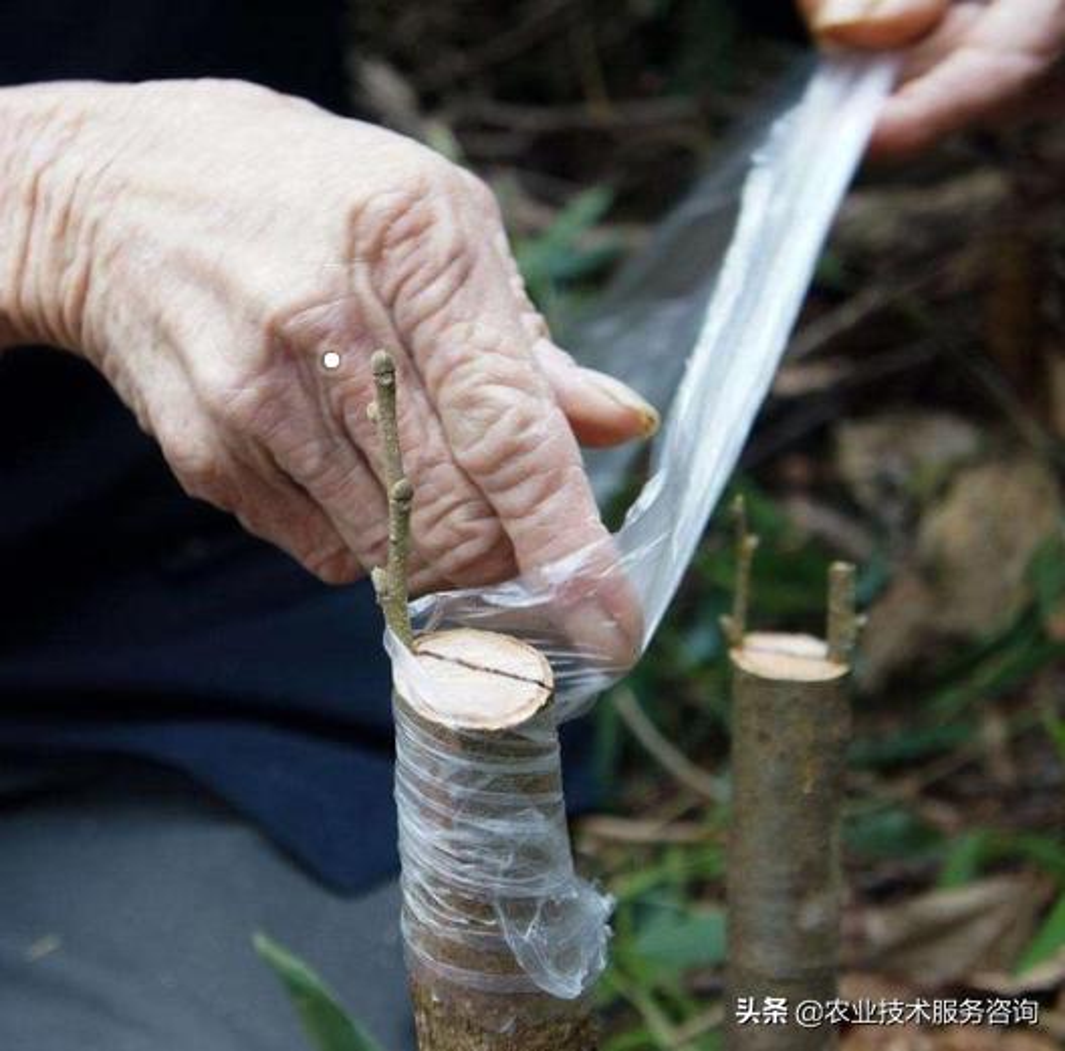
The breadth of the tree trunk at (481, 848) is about 4 centimeters.
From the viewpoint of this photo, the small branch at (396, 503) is 61 centimeters away.
